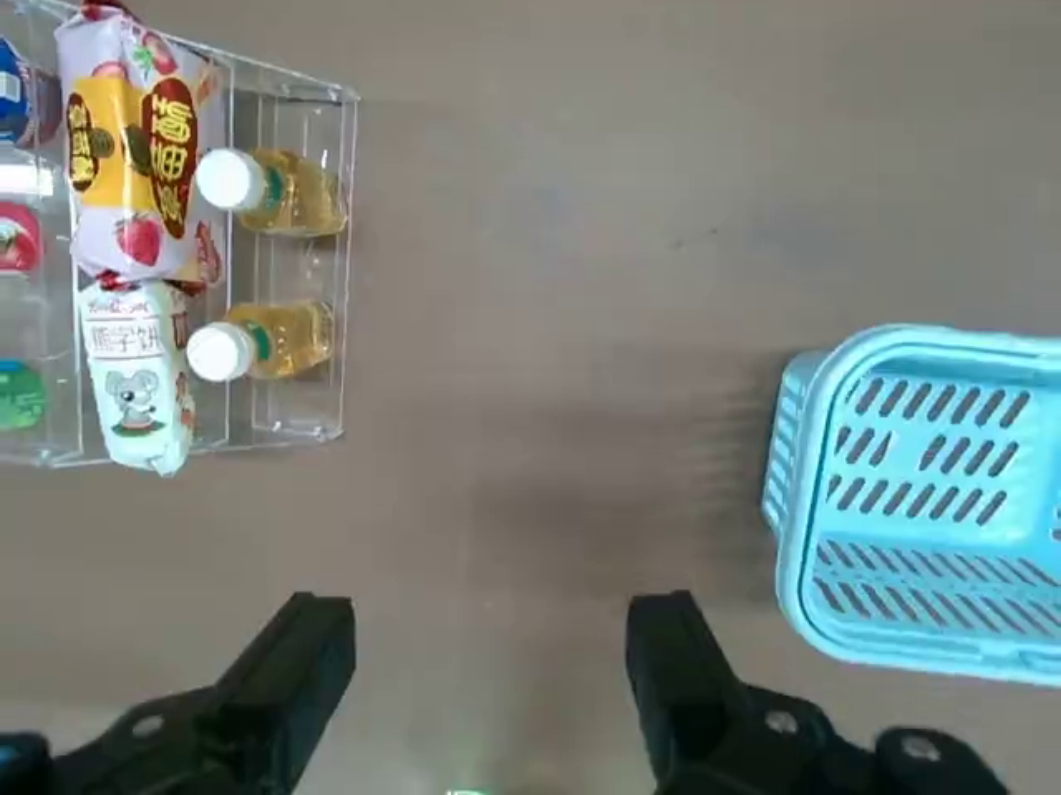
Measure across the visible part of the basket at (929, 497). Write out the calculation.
Actual span ≈ 23.7 cm
Edges: (910, 323), (910, 668)
Apparent span = 668 - 323 = 345 px
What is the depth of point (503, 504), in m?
0.626
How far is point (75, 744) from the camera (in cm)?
70.4
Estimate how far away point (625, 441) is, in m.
0.608
